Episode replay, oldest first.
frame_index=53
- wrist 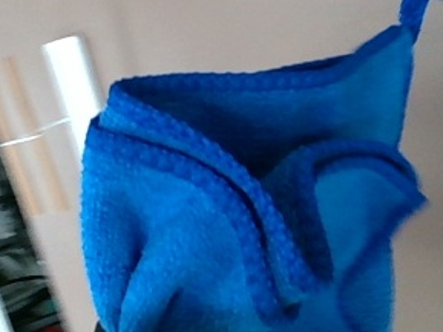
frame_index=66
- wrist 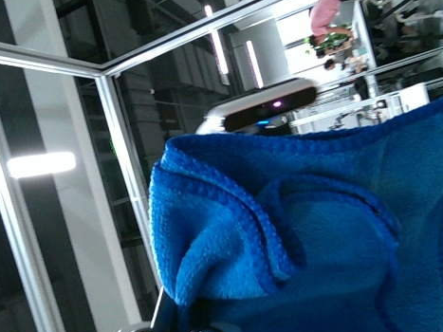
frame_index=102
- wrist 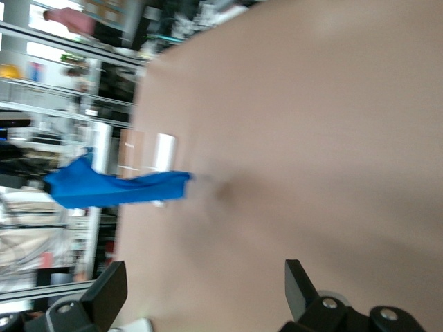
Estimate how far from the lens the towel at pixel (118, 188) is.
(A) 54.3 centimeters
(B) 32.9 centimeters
A
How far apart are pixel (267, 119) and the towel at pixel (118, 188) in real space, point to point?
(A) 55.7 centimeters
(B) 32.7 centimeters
B
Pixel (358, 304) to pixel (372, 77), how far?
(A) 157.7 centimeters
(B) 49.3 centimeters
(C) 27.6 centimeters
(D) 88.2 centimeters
C
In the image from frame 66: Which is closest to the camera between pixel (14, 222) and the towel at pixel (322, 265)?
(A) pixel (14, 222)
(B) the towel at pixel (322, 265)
B
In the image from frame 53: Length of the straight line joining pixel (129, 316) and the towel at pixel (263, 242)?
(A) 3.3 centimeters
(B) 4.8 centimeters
A
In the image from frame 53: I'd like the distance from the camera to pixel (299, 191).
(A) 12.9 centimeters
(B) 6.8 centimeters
A
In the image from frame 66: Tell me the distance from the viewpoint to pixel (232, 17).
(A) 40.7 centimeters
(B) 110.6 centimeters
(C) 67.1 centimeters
B
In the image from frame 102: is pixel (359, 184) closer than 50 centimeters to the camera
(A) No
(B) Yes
B
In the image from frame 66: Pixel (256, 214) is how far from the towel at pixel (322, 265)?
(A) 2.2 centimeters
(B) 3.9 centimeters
B
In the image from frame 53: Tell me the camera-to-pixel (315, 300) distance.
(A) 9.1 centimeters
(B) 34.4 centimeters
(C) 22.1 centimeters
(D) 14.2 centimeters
D
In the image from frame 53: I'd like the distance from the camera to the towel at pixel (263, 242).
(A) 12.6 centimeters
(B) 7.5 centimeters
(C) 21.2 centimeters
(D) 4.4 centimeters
A
